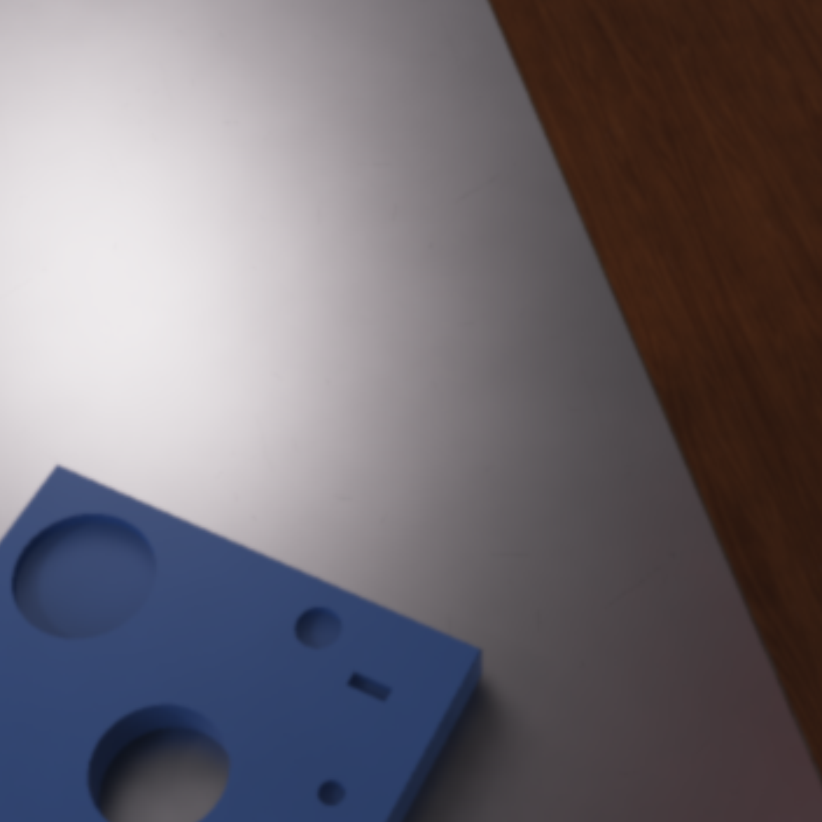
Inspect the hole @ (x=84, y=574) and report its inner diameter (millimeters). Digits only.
48
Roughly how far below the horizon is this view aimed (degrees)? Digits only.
55
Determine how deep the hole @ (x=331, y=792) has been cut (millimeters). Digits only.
3
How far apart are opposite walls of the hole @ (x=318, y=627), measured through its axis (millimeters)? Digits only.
15
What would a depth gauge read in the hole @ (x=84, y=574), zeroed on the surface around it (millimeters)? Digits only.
5
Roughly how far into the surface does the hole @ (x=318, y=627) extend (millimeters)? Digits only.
4
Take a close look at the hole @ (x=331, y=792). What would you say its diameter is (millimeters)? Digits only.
8
